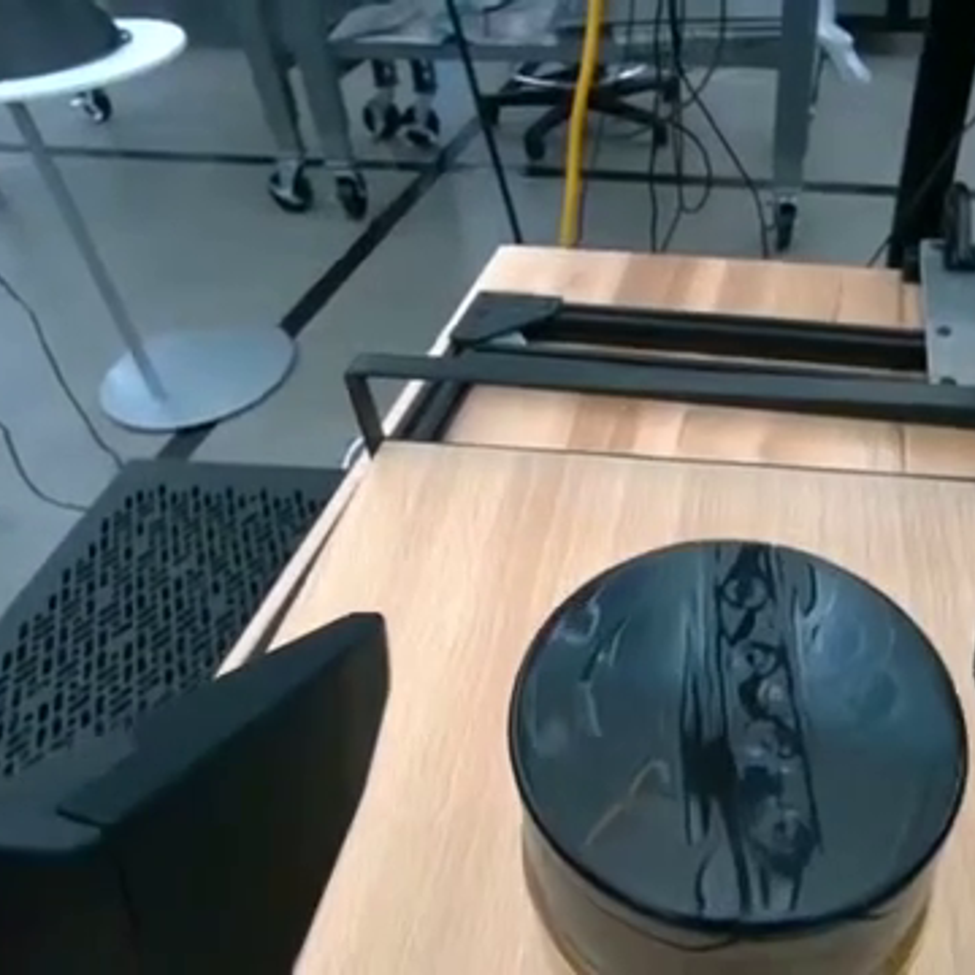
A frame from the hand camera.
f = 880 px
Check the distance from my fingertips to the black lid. 2.6 cm.
